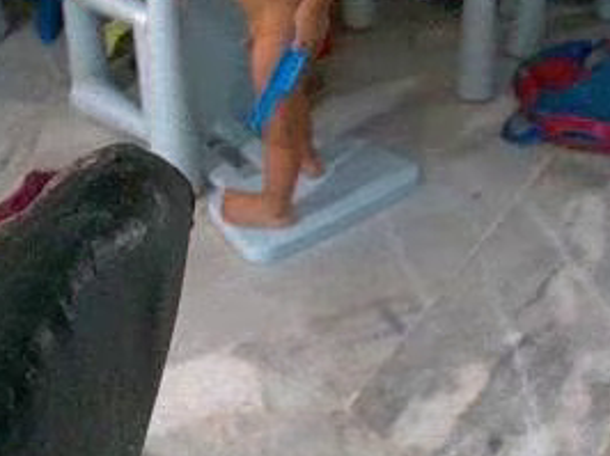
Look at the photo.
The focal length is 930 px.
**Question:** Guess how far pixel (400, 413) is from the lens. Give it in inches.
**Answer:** 46.2

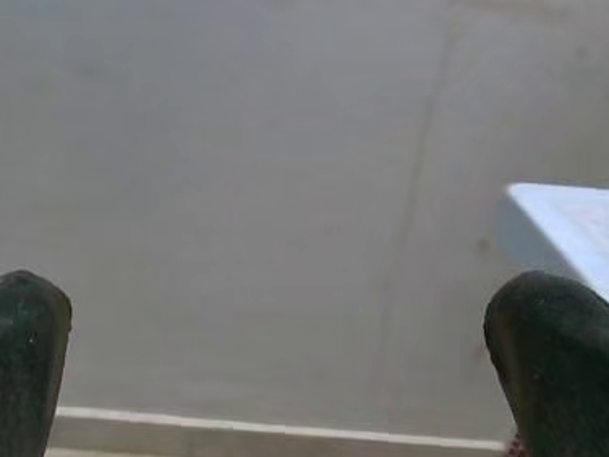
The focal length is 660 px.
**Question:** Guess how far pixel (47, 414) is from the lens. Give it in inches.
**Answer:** 3.6

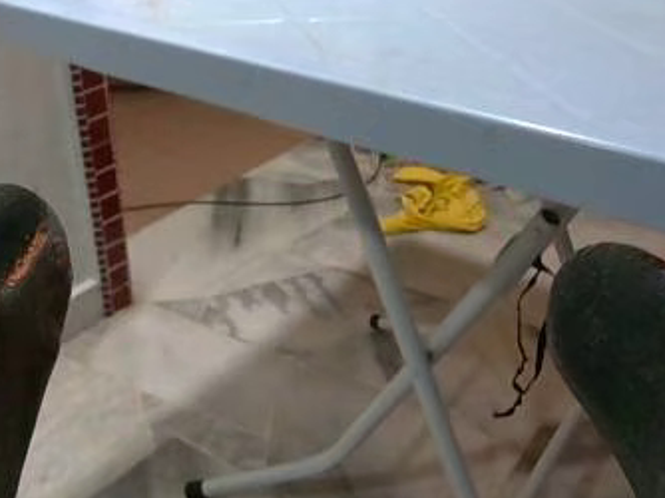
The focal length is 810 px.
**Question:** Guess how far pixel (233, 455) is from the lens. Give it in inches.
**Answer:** 48.1

